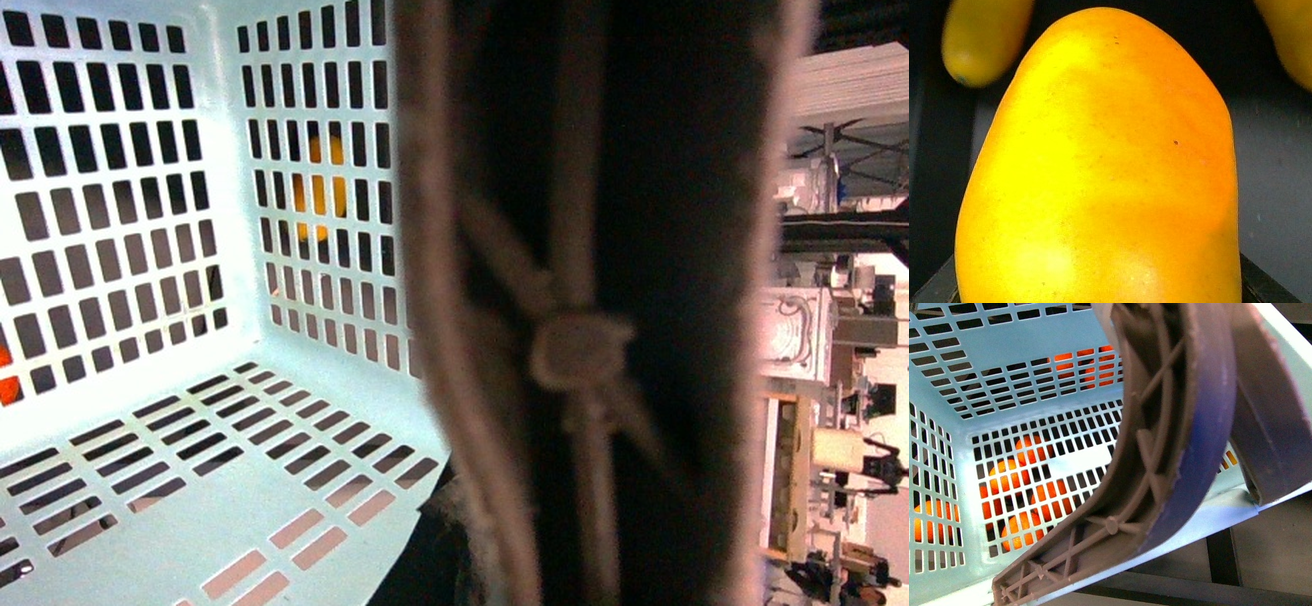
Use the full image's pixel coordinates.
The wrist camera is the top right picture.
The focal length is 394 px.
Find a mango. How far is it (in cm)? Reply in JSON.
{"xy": [1092, 165], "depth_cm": 6.4}
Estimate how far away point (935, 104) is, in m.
0.33
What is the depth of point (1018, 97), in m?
0.08
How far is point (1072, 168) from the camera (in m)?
0.06
